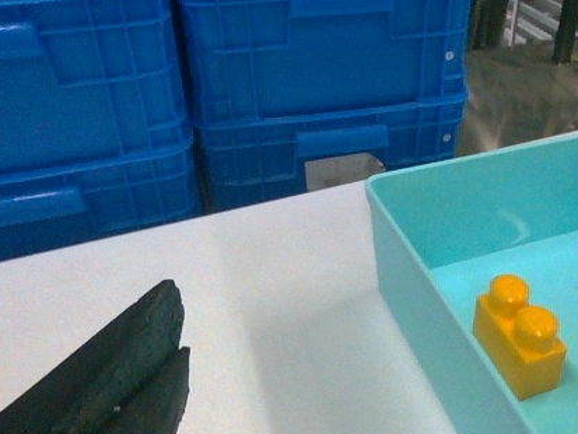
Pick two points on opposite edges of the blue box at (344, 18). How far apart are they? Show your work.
Actual span ≈ 29.9 cm
Edges: (184, 23), (468, 15)
Span in pixels = √((468 - 184)² + (23 - 15)²) = 284 px
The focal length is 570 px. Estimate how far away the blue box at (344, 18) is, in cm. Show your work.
Distance from the camera = focal length · actual span / span in pixels = 570 · 29.9 / 284 = 60.0 cm
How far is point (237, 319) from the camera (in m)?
0.427
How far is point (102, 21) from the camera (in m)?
0.473
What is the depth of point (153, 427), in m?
0.088
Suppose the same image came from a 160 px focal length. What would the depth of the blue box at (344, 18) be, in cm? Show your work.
Distance from the camera = focal length · actual span / span in pixels = 160 · 29.9 / 284 = 16.8 cm
